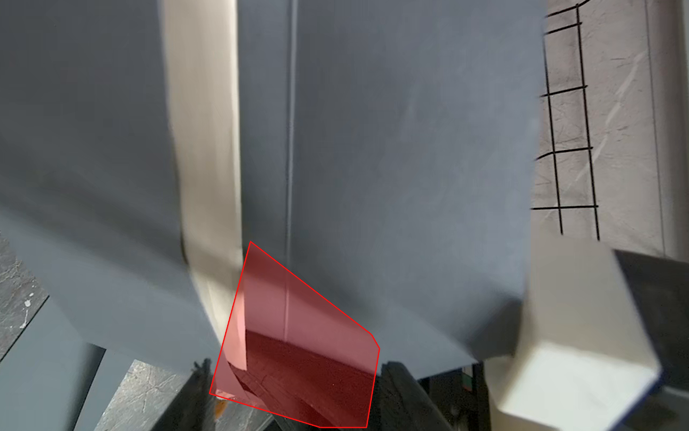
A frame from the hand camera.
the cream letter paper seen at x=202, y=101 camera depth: 6 centimetres.
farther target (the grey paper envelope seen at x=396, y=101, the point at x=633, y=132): The point at x=633, y=132.
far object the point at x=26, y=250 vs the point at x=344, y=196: The point at x=26, y=250.
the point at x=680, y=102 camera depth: 47 centimetres.
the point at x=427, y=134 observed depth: 6 centimetres.
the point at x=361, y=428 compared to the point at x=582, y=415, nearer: The point at x=582, y=415.
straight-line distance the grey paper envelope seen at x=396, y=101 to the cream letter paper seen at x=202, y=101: 3 centimetres.
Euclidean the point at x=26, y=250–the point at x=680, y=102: 63 centimetres.
